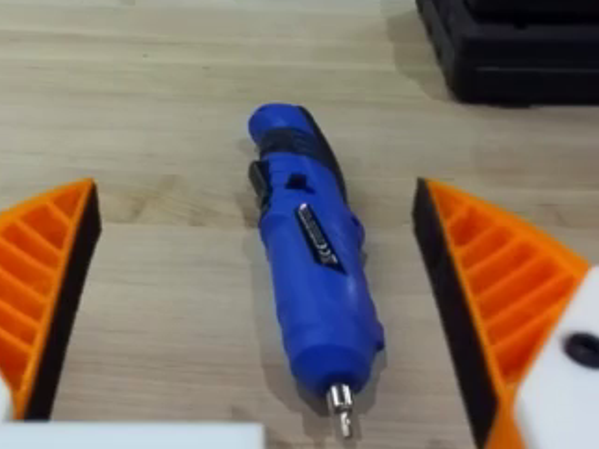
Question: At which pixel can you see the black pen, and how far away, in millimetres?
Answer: Black pen not visible

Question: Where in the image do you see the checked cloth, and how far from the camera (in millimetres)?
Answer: Not in this picture

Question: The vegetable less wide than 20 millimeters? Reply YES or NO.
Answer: Not visible

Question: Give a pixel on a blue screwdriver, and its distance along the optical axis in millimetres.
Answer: <314, 258>, 326 millimeters

